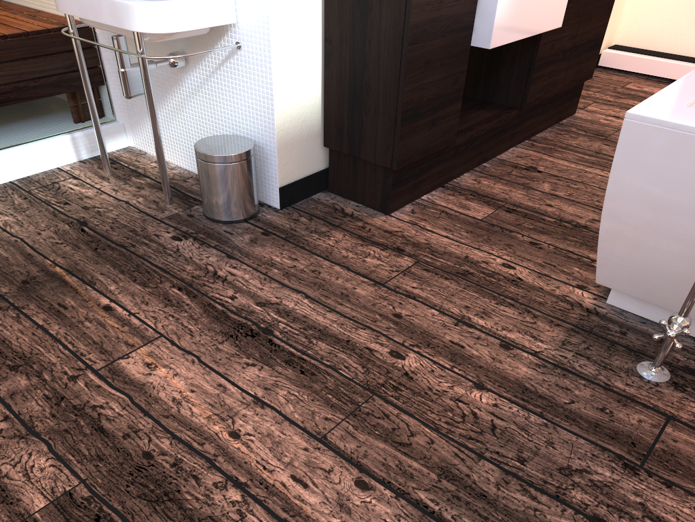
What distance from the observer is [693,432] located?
4.85 ft

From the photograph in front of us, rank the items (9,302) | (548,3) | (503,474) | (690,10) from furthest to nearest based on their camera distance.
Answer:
(690,10) > (548,3) > (9,302) > (503,474)

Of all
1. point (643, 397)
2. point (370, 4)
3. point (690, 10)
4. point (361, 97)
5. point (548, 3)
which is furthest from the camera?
point (690, 10)

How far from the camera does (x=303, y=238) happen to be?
86.9 inches

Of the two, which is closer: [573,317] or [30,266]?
[573,317]

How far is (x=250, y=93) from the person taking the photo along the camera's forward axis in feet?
7.19

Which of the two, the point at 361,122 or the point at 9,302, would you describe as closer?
the point at 9,302

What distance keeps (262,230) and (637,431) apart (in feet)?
4.63

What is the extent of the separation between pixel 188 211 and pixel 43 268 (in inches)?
22.9

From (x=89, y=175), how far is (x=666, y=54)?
3.96m

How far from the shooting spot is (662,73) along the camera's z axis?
4170mm

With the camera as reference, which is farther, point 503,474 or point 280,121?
point 280,121

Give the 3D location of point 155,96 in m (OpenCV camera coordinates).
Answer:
(-0.83, -0.81, 2.59)

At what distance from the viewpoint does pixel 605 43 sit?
4.40 metres

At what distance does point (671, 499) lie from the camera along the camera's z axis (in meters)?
1.32

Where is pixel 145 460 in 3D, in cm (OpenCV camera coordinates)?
(-46, 40, 137)

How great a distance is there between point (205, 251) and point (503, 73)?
1712 millimetres

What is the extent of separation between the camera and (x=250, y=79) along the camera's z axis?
7.08 ft

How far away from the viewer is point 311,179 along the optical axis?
96.7 inches

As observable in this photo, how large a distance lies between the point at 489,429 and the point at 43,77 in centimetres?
227

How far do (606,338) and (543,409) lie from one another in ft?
1.29

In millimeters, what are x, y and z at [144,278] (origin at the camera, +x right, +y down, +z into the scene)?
(-661, -22, 1963)

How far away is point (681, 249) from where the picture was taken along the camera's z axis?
5.04ft
